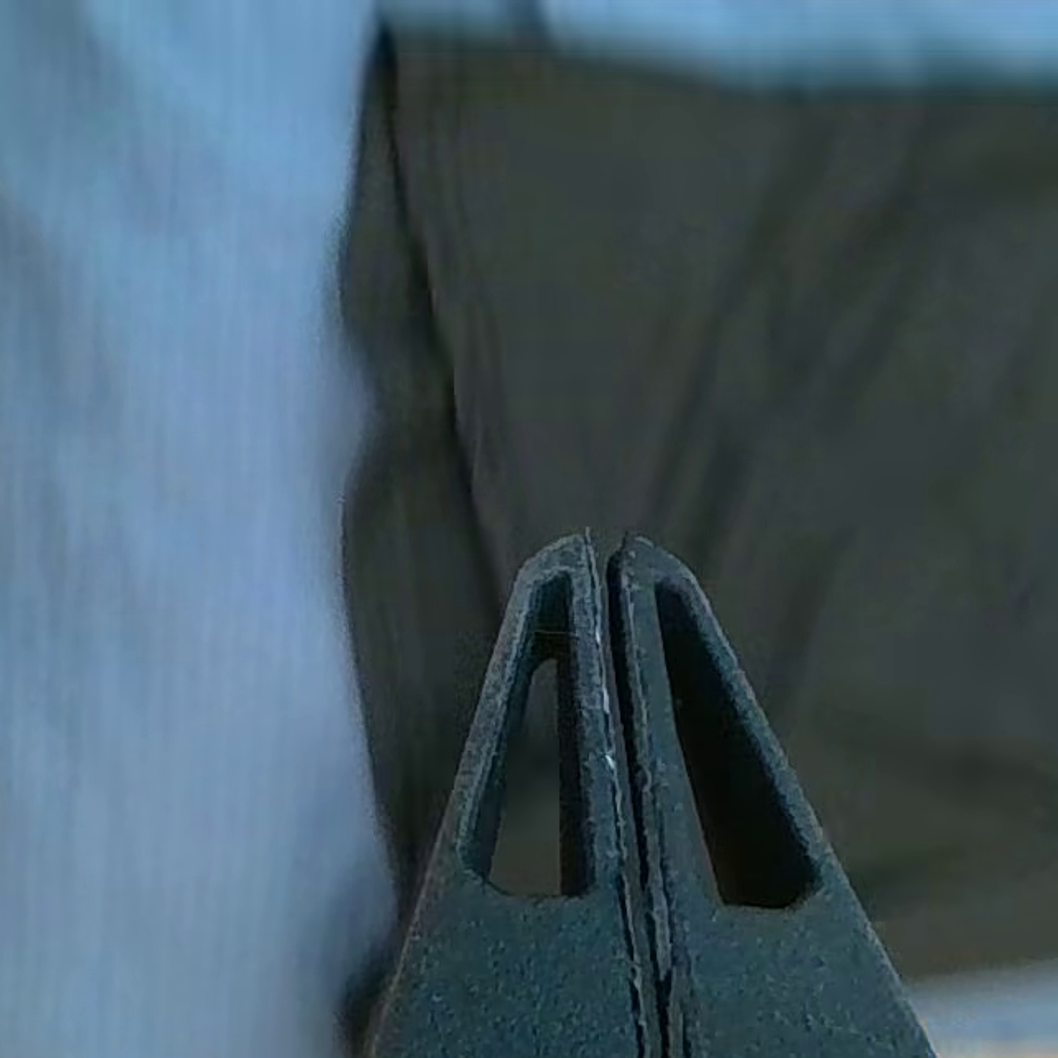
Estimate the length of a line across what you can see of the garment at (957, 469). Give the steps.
Actual span ≈ 29.1 cm
Opposite edges: (946, 93), (972, 972)
Apparent span = √((972 - 946)² + (972 - 93)²) = 879 px
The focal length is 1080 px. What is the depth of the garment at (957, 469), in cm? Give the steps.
Distance = focal length × actual span / apparent span = 1080 × 29.1 / 879 = 35.8 cm
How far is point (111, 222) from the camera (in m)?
0.31
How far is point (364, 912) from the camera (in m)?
0.32
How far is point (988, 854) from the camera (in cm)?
34.0
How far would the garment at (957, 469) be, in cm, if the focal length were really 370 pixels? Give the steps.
Distance = focal length × actual span / apparent span = 370 × 29.1 / 879 = 12.2 cm
